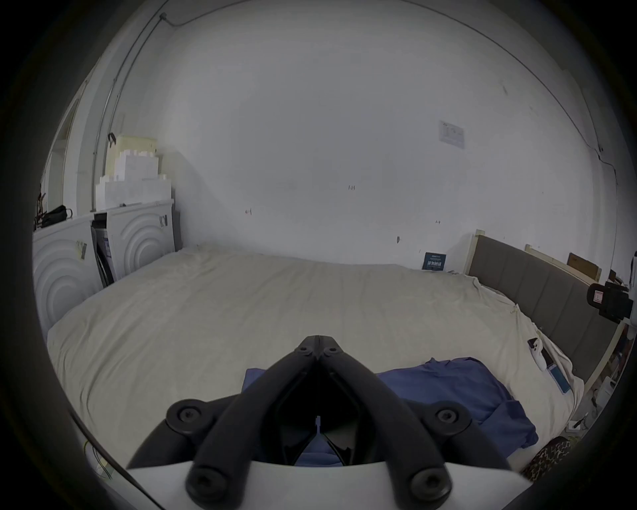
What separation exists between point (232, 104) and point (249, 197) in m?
0.72

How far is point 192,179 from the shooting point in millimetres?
1115

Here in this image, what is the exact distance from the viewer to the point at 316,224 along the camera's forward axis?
1.15 meters

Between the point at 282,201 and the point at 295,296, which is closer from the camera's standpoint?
the point at 295,296

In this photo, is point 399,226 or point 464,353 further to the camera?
point 399,226

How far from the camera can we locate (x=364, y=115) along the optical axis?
927mm

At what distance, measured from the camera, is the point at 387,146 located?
3.211ft

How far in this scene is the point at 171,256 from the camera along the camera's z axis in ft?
2.98

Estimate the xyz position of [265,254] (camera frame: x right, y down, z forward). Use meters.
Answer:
(-0.362, -0.006, 1.235)

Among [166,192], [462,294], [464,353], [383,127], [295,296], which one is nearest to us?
[464,353]

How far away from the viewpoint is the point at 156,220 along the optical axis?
920 mm

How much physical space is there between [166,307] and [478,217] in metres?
1.84

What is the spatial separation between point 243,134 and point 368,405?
1.38 meters

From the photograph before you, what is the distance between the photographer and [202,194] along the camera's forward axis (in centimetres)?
114.4

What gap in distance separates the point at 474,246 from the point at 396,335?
40.67 inches

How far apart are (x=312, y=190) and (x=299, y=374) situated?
1.12m

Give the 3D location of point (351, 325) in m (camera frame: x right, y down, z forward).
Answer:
(0.103, 0.220, 0.563)

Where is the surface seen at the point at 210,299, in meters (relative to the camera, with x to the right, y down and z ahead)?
(-0.390, 0.159, 0.593)

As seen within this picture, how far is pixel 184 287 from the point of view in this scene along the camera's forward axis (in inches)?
25.12

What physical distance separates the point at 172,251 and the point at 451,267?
6.734ft

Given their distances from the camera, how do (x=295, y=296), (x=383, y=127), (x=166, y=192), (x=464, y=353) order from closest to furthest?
(x=464, y=353), (x=295, y=296), (x=383, y=127), (x=166, y=192)

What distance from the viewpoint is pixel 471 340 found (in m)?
0.47

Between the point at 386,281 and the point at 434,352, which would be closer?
the point at 434,352
